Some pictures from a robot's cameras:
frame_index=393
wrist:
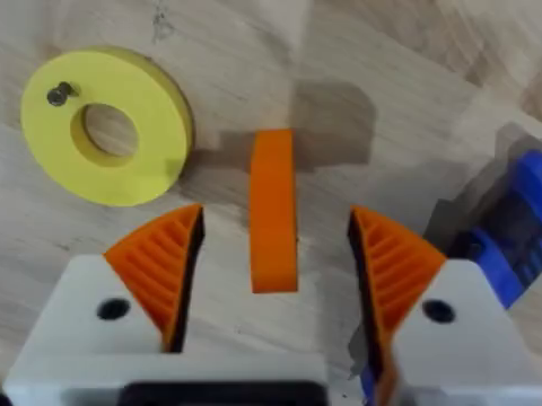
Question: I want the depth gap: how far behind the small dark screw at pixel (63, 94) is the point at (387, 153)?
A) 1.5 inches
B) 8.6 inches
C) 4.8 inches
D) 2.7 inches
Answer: A) 1.5 inches

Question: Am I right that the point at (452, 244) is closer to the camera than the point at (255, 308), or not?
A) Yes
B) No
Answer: A) Yes

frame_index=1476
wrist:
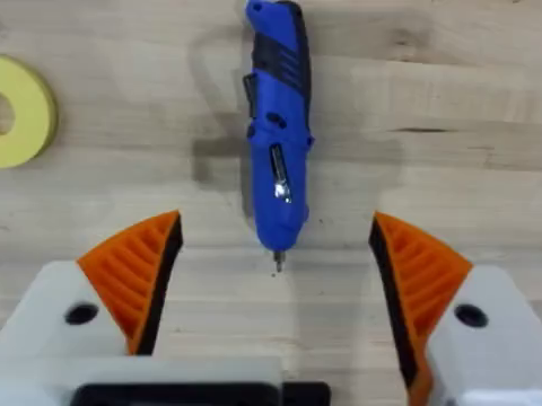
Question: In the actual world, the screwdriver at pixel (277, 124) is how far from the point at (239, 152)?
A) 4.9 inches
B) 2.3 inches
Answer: B) 2.3 inches

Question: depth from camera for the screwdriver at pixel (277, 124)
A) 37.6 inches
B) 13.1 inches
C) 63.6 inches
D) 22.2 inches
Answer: B) 13.1 inches

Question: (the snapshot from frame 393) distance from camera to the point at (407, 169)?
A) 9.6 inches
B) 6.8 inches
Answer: A) 9.6 inches

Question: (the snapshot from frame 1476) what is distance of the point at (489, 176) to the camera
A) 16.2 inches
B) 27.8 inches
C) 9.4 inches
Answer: A) 16.2 inches

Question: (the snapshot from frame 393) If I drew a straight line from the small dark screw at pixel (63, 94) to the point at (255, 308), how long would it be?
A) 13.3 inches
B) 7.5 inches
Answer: B) 7.5 inches

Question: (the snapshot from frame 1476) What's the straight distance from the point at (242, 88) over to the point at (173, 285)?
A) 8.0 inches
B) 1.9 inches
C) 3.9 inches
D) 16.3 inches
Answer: A) 8.0 inches

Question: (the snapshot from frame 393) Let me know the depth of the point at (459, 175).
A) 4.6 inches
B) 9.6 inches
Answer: B) 9.6 inches

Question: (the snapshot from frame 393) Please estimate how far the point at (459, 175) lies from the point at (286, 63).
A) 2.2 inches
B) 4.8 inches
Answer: B) 4.8 inches

